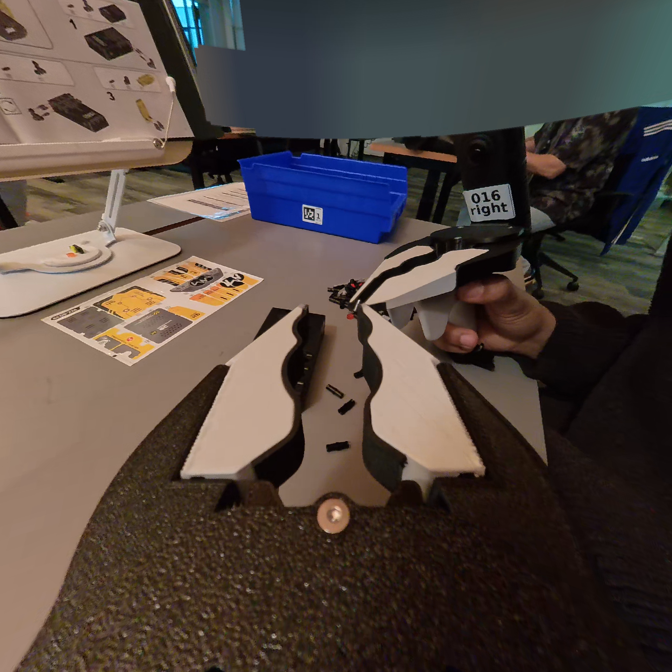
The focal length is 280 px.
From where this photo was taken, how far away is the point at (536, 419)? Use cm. Somewhere near 23.9 centimeters.
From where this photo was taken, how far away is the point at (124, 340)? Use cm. Somewhere near 27.1 centimeters.
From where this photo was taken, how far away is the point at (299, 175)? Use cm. Somewhere near 48.1 centimeters.
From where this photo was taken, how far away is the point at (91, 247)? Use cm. Somewhere near 38.9 centimeters.
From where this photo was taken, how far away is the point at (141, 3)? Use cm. Somewhere near 32.0 centimeters.
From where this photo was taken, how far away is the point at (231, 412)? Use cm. Somewhere near 7.7 centimeters.
